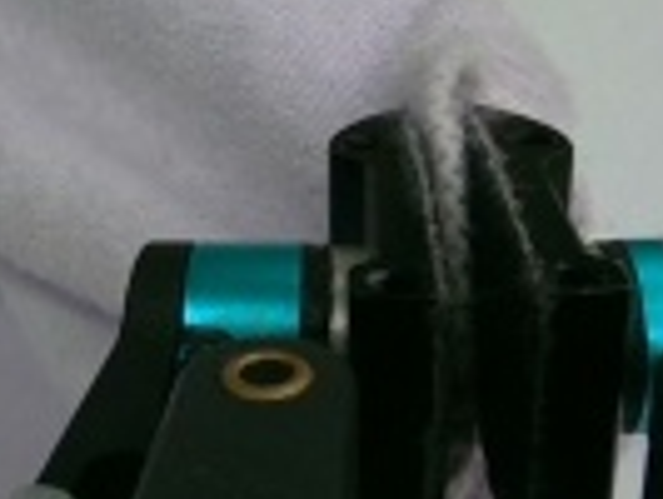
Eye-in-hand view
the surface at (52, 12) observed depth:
16 cm
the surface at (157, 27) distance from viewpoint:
14 cm
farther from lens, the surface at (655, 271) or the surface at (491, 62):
the surface at (491, 62)
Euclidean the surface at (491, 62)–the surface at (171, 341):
6 cm
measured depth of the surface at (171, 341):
8 cm
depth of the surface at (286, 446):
6 cm
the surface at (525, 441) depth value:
8 cm
